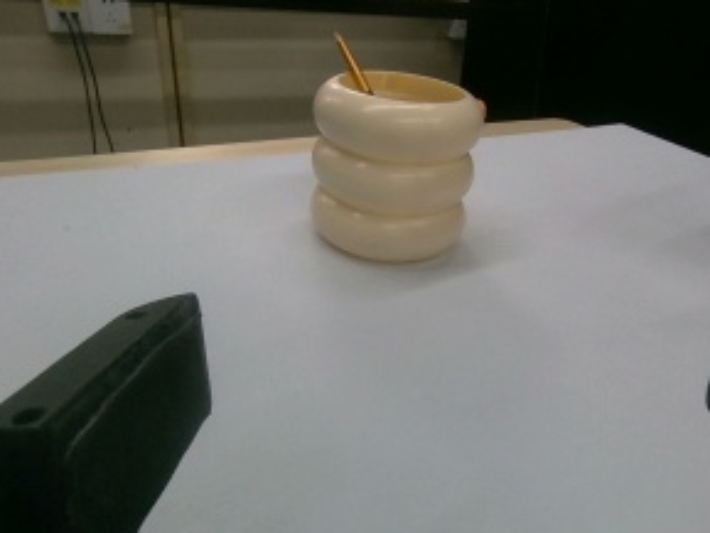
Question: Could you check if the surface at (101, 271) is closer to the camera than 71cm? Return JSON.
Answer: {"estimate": true}

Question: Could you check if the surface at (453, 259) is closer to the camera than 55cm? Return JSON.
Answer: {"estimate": true}

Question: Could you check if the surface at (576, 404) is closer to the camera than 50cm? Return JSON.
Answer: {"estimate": true}

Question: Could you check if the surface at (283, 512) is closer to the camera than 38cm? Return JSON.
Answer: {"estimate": true}

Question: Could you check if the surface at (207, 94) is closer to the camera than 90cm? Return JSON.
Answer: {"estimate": false}

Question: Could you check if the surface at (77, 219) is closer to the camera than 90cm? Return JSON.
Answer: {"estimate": true}

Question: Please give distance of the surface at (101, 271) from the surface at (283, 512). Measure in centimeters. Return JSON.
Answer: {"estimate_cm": 18.7}

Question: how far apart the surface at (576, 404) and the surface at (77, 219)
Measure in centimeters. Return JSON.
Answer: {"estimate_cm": 31.7}

